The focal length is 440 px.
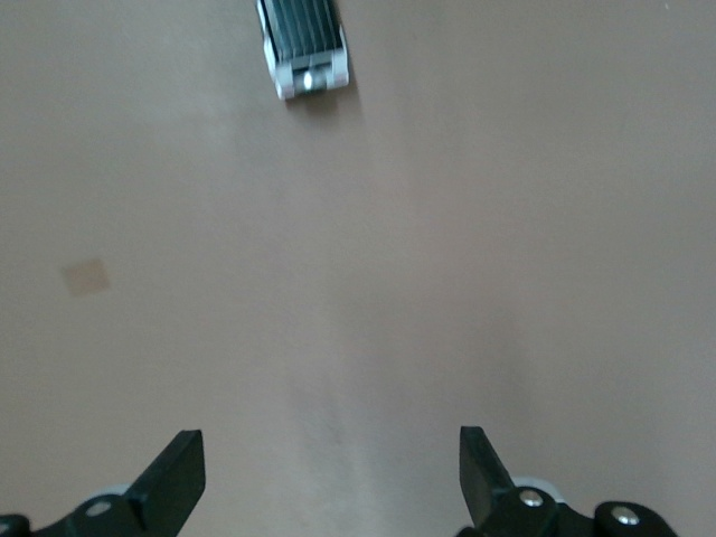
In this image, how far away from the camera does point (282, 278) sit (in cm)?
32.0

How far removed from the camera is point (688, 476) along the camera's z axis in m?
0.367

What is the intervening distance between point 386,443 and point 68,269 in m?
0.268

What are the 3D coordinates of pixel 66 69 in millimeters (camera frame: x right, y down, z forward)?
(-201, -139, 293)

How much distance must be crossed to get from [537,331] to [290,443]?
0.212m

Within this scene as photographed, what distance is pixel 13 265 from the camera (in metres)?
0.302

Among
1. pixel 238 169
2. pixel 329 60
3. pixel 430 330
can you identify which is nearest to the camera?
pixel 329 60

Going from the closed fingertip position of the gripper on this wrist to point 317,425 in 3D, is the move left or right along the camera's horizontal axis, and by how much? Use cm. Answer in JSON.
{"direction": "left", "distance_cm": 2.4}

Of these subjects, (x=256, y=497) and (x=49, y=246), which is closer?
(x=49, y=246)

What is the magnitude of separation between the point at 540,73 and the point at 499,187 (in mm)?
90

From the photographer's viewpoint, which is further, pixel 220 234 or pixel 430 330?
pixel 430 330

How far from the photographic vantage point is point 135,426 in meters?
0.321

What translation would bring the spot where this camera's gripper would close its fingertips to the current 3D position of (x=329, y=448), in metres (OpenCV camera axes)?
(-0.015, 0.074, 0.172)

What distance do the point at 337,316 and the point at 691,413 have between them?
31.0 centimetres

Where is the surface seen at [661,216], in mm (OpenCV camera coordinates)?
(239, -45, 342)

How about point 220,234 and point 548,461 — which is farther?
point 548,461

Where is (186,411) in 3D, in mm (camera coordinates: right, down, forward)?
(-131, 103, 324)

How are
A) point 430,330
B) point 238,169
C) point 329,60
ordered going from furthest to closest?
point 430,330 > point 238,169 > point 329,60

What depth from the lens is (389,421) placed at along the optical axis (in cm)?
33.9

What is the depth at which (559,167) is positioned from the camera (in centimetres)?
33.0

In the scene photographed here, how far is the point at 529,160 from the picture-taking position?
328mm

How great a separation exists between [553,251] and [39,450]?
41.4cm

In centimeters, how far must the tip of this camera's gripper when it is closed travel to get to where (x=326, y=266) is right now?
17.2

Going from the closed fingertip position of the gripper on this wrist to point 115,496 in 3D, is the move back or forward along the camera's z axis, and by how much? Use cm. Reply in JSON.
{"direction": "back", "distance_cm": 5.4}

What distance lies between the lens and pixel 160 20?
0.295 metres

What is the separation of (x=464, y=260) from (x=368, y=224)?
7.9 cm

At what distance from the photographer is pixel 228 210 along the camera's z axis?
12.28 inches
